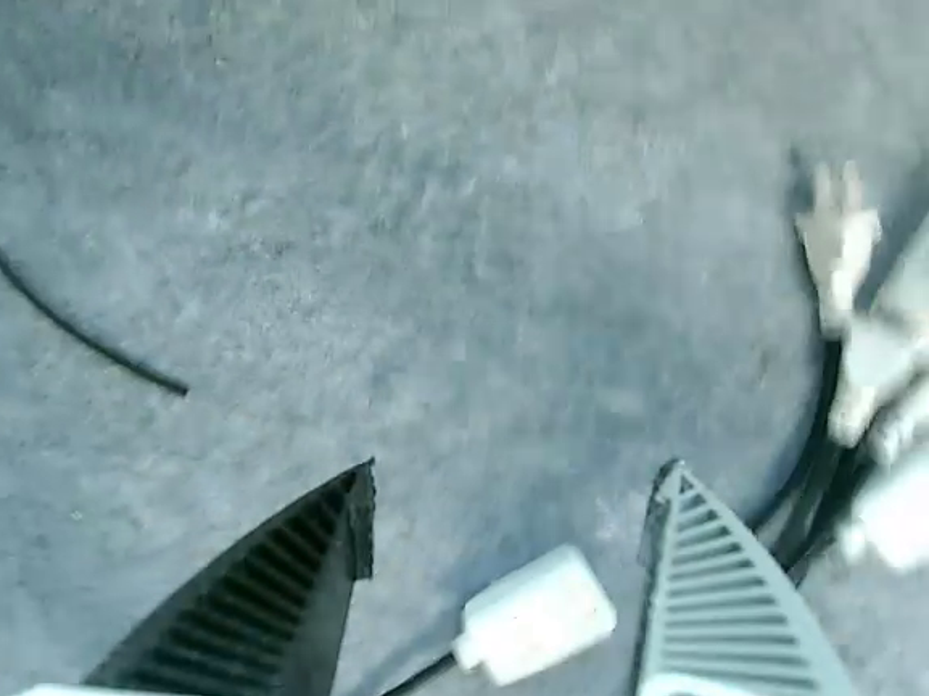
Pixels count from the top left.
Tell me the actual length of the outlet socket.
A) 2.4 inches
B) 1.3 inches
A
